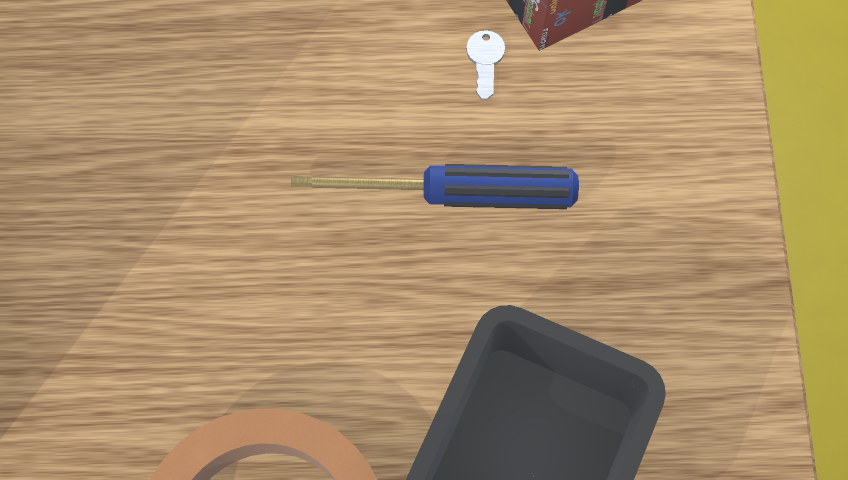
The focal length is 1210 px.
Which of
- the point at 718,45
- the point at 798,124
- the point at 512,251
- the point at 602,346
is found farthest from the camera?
the point at 798,124

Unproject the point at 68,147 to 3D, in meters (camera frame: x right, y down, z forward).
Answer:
(-0.174, -0.045, 0.591)

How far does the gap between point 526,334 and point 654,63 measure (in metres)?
0.17

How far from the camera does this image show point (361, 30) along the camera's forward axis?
2.012ft

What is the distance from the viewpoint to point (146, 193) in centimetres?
58.3

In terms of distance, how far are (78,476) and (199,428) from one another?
6.4 cm

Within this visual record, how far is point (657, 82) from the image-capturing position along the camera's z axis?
0.60 metres

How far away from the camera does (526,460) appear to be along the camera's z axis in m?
0.54

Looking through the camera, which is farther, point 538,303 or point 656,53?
point 656,53

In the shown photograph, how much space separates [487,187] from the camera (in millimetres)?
563

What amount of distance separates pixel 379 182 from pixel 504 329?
0.10 meters

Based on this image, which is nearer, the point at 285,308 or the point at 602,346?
the point at 602,346

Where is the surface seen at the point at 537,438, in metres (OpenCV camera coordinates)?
(0.051, 0.088, 0.538)

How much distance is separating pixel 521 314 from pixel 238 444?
5.24 inches

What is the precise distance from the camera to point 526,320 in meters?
0.51

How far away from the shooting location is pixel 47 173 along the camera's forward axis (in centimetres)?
58.7

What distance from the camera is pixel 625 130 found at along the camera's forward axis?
1.948ft
